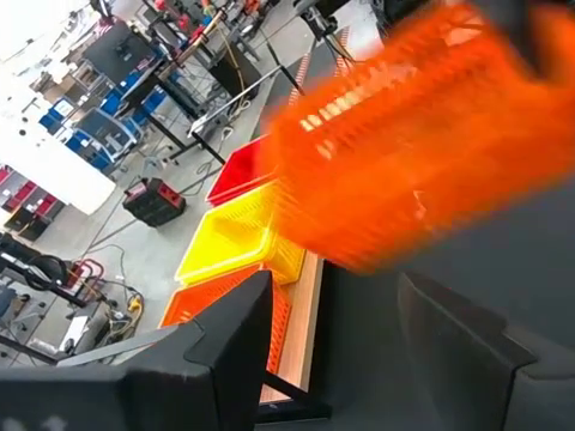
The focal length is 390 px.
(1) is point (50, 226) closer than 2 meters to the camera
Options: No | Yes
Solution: No
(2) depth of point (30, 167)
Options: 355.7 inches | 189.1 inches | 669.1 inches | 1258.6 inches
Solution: 189.1 inches
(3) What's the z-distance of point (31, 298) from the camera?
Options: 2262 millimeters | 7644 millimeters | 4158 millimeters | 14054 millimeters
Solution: 4158 millimeters
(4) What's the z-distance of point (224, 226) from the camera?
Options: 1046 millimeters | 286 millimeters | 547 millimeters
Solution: 547 millimeters
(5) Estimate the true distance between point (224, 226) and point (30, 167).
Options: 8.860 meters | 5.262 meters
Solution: 5.262 meters
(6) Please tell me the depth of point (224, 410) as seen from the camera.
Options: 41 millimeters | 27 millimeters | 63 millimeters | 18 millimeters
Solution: 63 millimeters
